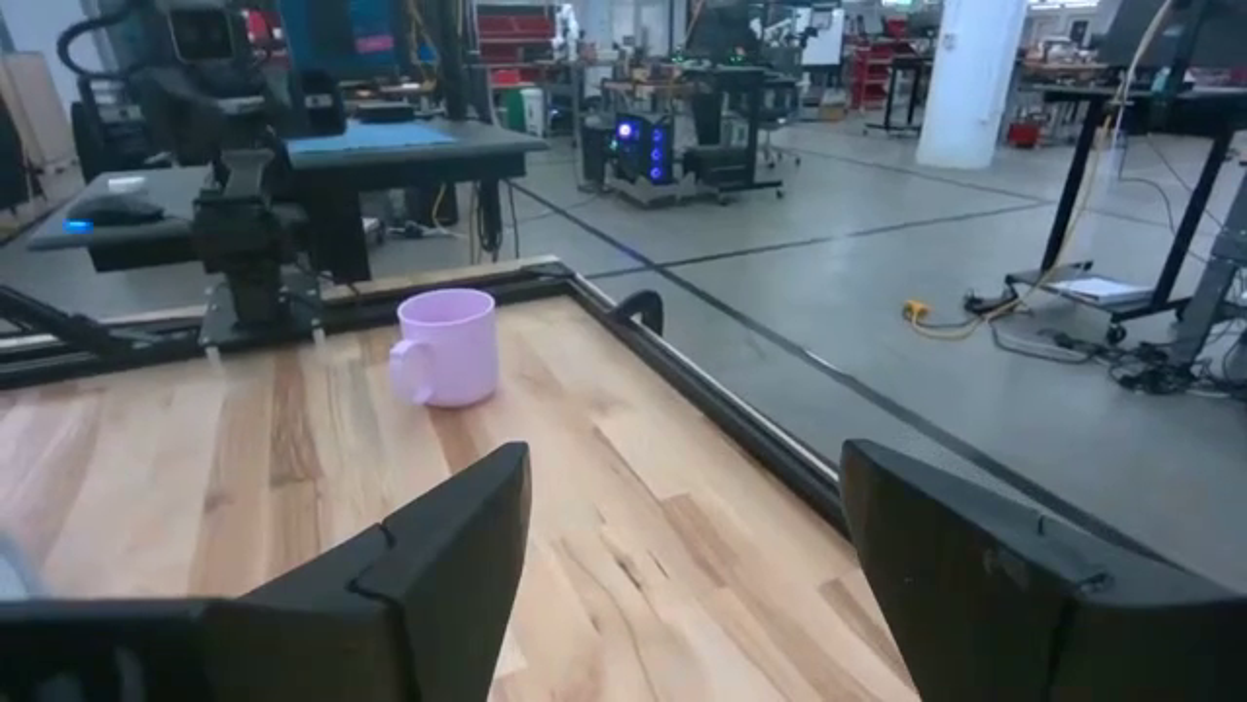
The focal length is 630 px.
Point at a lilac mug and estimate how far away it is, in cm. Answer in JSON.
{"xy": [443, 357], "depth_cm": 55.4}
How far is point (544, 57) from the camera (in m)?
5.186
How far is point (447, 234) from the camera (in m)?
3.787
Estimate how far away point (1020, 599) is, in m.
0.065
